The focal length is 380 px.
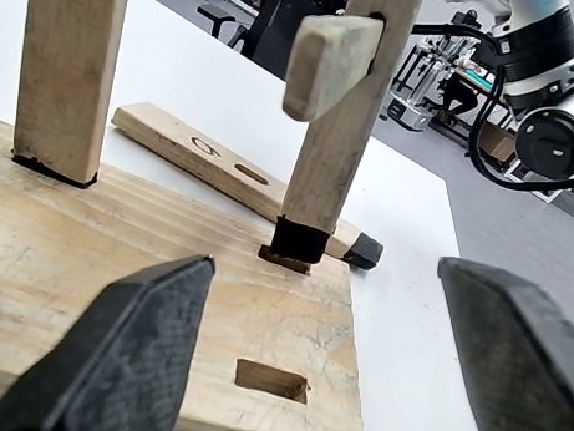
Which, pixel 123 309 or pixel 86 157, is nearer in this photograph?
pixel 123 309

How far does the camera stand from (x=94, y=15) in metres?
0.190

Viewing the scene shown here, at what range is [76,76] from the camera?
0.200 meters

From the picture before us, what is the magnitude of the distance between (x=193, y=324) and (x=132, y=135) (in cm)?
26.6

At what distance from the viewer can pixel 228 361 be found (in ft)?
0.586

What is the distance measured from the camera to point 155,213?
0.235m

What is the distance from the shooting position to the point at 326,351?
0.684ft

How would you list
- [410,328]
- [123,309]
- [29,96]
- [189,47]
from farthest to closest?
[189,47]
[410,328]
[29,96]
[123,309]

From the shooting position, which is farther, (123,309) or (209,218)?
(209,218)

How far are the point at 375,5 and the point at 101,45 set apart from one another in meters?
0.137

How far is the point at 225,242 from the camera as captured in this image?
0.247 metres

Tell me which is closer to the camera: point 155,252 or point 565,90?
point 155,252

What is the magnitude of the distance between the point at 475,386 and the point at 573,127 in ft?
1.078

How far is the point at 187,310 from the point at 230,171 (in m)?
0.235

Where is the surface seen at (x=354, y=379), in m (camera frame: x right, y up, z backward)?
(0.037, -0.089, -0.199)

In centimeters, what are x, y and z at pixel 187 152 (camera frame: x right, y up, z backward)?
(-7.8, 4.9, -31.0)

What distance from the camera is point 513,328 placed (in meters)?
0.060

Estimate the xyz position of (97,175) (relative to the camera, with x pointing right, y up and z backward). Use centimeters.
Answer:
(-11.4, 2.4, -24.0)

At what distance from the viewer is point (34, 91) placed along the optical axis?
20.3 cm

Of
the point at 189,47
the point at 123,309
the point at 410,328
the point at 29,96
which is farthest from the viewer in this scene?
the point at 189,47

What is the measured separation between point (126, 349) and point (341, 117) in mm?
173

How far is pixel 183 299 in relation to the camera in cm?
8.1

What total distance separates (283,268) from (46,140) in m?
0.150
